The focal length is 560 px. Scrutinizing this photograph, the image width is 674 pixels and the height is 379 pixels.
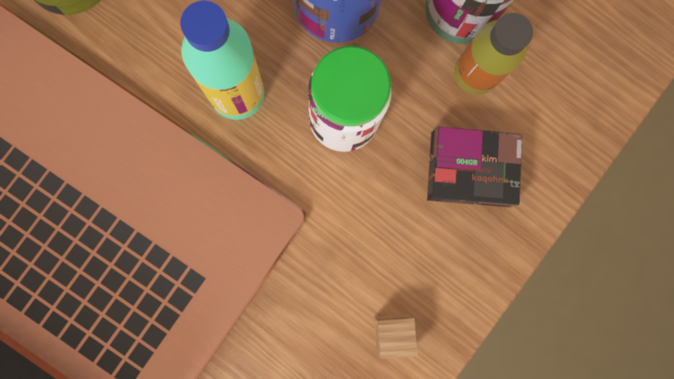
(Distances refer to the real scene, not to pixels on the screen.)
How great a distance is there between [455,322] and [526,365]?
978 mm

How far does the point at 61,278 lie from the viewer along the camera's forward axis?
19.24 inches

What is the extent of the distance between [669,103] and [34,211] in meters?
1.503

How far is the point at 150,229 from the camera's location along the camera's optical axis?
0.497 m

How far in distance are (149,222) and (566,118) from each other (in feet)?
1.303

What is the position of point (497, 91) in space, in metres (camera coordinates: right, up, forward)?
(0.153, 0.093, 0.537)

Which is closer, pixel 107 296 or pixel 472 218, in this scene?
pixel 107 296

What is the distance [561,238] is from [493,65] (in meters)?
1.065

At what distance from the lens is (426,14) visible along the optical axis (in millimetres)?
542

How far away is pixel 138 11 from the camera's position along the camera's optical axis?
1.745 ft

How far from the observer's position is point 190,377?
1.591 feet

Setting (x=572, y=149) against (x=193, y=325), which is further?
(x=572, y=149)

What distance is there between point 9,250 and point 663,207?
1.455 m

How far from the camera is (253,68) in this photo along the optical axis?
441 millimetres

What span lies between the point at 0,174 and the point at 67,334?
153mm

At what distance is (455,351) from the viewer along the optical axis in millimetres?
508

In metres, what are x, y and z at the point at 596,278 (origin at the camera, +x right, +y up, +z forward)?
(0.645, -0.221, 1.402)

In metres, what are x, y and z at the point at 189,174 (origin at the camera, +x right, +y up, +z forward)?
(-0.132, 0.013, 0.504)

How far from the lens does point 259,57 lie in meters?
0.532

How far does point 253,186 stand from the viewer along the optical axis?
1.659 ft
